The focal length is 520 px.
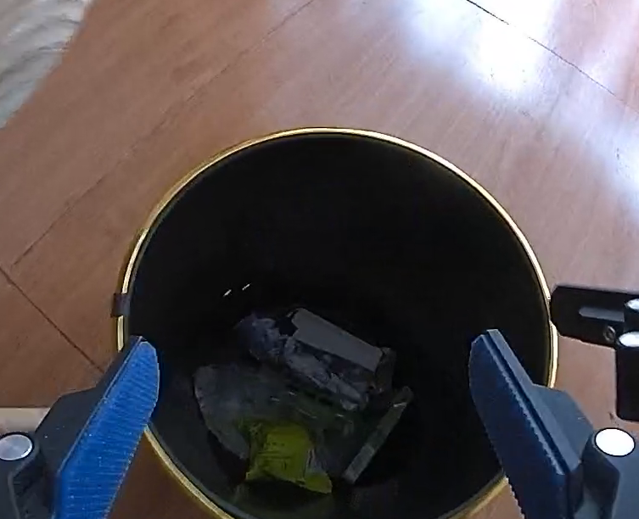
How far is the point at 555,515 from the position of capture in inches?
2.59

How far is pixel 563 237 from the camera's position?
620mm

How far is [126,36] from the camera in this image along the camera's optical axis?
2.169ft

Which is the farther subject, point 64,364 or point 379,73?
point 379,73

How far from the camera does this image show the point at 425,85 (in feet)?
2.28

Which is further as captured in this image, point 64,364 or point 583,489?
point 64,364

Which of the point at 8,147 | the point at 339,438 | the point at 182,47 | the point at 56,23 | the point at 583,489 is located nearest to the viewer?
the point at 583,489

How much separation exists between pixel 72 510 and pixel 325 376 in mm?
392

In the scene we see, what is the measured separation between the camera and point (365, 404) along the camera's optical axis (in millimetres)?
454

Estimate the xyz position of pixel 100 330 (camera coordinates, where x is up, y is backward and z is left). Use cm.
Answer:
(-7.5, -49.5, 22.0)

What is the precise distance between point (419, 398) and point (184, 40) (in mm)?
555

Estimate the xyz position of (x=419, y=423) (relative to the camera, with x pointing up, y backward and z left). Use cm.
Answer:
(-14.9, -45.1, -9.0)

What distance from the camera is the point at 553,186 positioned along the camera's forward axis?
2.136ft

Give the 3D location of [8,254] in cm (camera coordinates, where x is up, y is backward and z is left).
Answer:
(-0.2, -50.7, 34.3)

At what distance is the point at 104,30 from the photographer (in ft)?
2.17

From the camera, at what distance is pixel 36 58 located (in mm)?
92

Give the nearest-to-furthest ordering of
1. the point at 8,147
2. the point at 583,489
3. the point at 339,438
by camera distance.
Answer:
the point at 583,489 < the point at 339,438 < the point at 8,147

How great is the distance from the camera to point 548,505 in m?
0.07

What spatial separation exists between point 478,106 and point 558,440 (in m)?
0.69

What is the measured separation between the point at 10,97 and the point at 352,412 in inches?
16.18

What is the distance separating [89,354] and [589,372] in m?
0.54

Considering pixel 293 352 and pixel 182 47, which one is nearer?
pixel 293 352

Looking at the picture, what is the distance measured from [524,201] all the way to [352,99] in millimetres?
259
